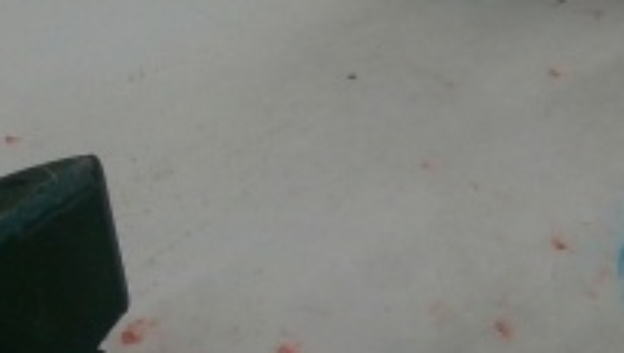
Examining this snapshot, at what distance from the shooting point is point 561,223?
15.5 centimetres

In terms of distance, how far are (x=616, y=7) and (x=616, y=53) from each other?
1.24 inches

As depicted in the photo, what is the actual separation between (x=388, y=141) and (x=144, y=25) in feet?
0.321

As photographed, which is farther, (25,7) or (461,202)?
(25,7)

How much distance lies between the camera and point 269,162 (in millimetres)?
177

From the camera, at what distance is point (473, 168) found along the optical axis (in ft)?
0.563

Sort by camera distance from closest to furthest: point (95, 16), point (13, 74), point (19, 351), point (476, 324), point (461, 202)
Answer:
point (19, 351) → point (476, 324) → point (461, 202) → point (13, 74) → point (95, 16)

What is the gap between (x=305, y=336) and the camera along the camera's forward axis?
0.452 feet

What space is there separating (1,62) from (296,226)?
115mm

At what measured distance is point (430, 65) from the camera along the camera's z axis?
20.7cm

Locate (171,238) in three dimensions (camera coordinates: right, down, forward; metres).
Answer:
(-0.032, 0.015, 0.161)

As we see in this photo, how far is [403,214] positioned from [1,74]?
13.0 centimetres

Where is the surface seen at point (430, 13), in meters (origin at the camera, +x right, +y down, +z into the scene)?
(0.042, -0.057, 0.230)

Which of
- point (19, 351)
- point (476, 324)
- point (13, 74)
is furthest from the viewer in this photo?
point (13, 74)

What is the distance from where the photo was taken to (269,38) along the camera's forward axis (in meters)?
0.222

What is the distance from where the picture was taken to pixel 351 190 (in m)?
0.169

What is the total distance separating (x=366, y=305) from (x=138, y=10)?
0.144m

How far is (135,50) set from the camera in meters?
0.220

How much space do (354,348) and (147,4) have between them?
0.155 m

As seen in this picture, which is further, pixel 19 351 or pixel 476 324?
pixel 476 324

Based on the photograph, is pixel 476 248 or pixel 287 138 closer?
pixel 476 248

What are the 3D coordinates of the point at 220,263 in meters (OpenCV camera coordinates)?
(-0.020, 0.020, 0.154)

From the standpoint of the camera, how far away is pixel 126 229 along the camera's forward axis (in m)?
0.164
